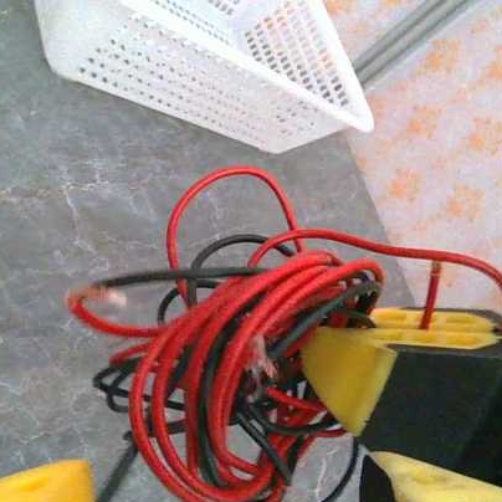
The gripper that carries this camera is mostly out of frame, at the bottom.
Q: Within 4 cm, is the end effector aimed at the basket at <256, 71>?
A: No.
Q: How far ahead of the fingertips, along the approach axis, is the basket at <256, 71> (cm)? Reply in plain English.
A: Moving straight along its axis, the tool tip reaches the level of the basket at <256, 71> after 33.0 cm.
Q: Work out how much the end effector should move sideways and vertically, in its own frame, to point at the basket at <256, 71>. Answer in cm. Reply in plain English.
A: In the tool frame, pointing the fingers straight at the basket at <256, 71> calls for a shift of 2.0 cm to the right and 6.7 cm up.
